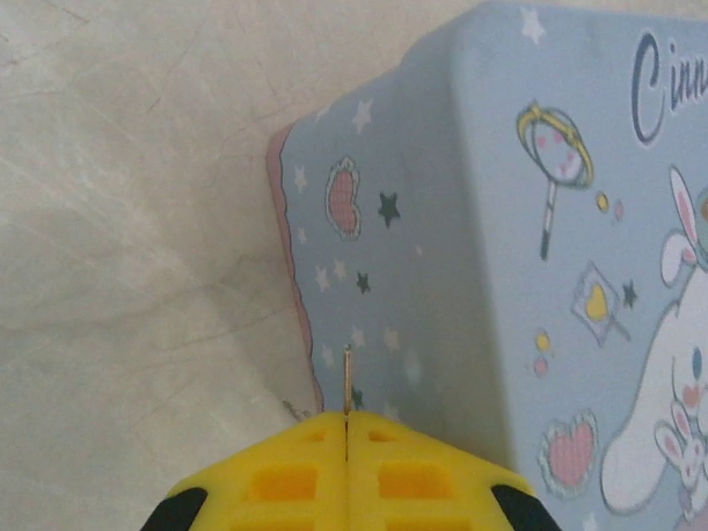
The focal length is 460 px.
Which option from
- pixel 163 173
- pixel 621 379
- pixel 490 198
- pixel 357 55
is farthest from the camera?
pixel 357 55

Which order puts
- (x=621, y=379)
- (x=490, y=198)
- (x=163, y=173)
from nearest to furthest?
(x=490, y=198) → (x=621, y=379) → (x=163, y=173)

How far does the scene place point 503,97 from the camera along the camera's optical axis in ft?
0.230

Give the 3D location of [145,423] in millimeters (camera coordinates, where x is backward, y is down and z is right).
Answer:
(-112, 40, -52)

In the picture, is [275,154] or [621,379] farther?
[275,154]

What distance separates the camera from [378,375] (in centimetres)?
10.2

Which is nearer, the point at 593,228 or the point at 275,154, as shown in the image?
the point at 593,228

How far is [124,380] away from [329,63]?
0.107 m

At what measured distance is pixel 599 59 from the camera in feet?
0.280

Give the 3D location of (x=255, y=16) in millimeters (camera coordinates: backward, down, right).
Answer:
(-126, -70, -28)

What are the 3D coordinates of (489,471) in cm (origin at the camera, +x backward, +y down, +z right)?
(-6.8, 3.1, 2.0)

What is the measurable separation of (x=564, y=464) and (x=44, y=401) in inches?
4.31

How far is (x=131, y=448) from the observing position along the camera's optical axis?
110 mm

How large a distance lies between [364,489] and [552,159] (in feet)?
0.199

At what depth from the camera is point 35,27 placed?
9.8 centimetres

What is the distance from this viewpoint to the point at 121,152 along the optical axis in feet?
0.354

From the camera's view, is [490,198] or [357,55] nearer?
[490,198]

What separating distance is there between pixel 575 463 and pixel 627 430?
1.9cm

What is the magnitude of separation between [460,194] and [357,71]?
0.307 ft

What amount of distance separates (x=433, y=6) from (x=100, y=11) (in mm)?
112

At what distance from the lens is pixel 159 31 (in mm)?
112

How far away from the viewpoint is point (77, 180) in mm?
103

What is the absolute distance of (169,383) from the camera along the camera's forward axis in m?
0.115
